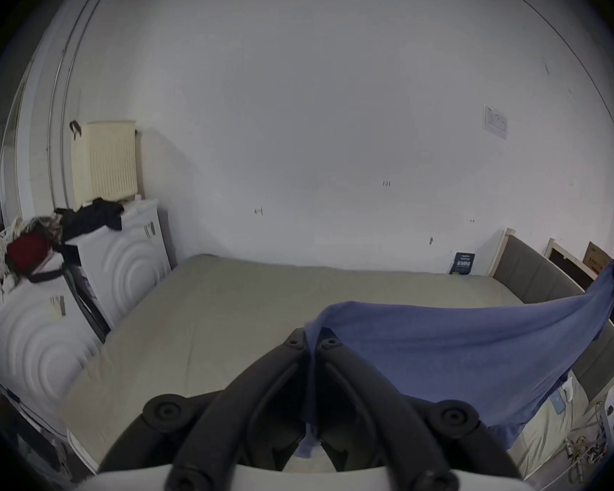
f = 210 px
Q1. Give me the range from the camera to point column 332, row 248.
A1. 110.0 cm.

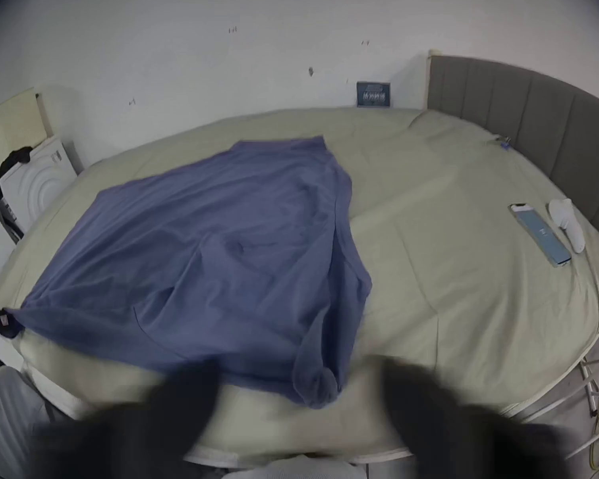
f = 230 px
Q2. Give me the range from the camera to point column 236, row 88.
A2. 93.2 cm.

